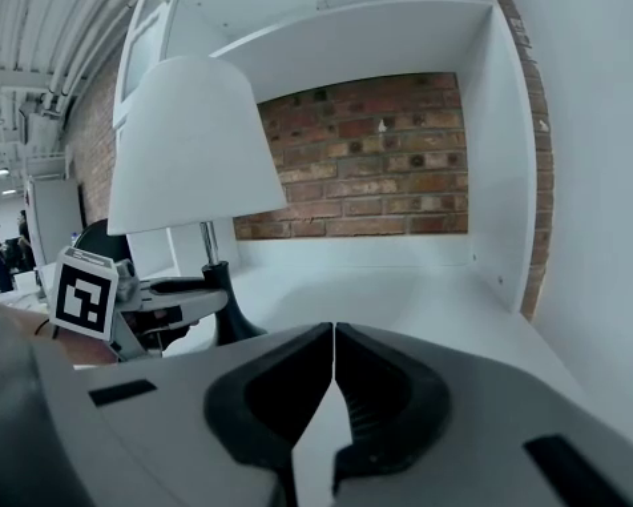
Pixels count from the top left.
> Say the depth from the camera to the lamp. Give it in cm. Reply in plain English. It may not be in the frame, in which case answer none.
Maybe 25.6 cm.
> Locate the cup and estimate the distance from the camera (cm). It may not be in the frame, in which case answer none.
none
